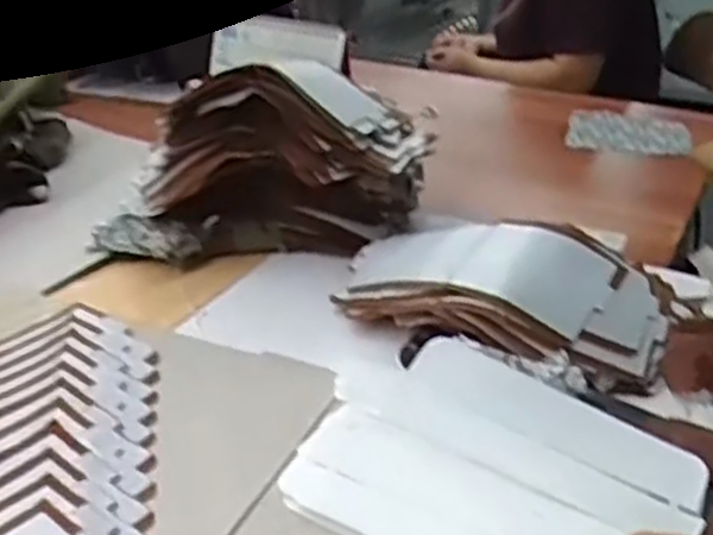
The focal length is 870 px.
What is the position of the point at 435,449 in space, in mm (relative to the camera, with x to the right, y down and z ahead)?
(55, 127, 609)

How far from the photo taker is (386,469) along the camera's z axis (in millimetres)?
596

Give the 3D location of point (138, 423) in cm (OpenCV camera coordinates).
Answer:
(-16.3, 11.7, 65.6)

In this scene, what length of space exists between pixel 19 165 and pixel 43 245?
165mm

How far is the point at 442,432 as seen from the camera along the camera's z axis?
62.5 cm

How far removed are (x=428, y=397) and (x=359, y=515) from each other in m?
0.11

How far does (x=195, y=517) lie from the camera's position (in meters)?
0.57

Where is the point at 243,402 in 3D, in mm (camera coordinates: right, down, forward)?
(-88, 104, 679)

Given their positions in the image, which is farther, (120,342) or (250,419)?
(120,342)

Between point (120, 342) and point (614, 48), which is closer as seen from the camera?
point (120, 342)

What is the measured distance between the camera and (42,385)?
2.231 ft

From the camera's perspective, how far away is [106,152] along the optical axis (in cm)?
114.1

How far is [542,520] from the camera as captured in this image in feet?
1.81

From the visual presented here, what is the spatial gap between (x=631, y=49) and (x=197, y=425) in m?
1.39

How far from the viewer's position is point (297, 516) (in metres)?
0.57

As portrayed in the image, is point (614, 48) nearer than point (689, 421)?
No

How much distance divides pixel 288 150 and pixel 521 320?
29.4cm

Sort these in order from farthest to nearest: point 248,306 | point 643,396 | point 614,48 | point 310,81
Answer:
point 614,48, point 310,81, point 248,306, point 643,396

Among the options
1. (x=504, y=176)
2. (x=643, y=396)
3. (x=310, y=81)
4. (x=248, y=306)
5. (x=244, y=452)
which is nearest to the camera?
(x=244, y=452)

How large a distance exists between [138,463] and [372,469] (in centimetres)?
16.5

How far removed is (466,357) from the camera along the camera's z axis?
64.1 centimetres

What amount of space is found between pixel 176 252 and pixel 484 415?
37.9 centimetres

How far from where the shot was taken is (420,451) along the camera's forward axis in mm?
608
